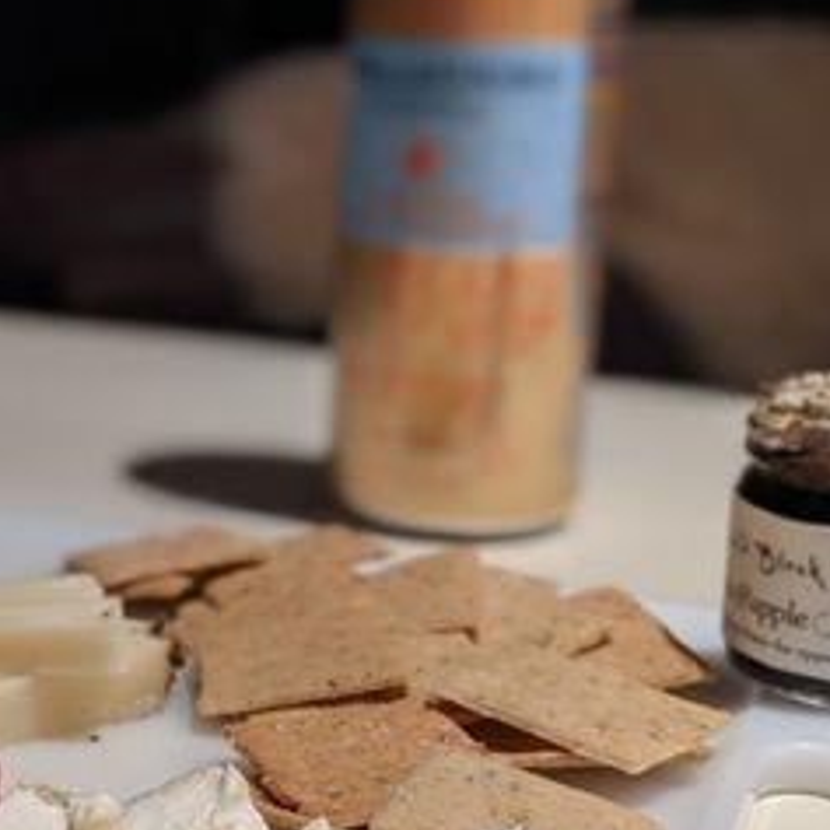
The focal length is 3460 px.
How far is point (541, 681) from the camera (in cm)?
62.0
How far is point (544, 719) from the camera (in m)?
0.604
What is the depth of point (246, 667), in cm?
63.9
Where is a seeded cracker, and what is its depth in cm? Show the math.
Position in the image: (576, 705)
Opposite edges: (429, 667), (712, 740)
Size in the image = √((712 - 429)² + (740 - 667)²) = 292 px
Physical size ≈ 5.2 cm
Distance = focal length × physical size / size in the image = 3460 × 5.2 / 292 = 61.6 cm
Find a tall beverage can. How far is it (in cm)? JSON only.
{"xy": [474, 180], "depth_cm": 74.5}
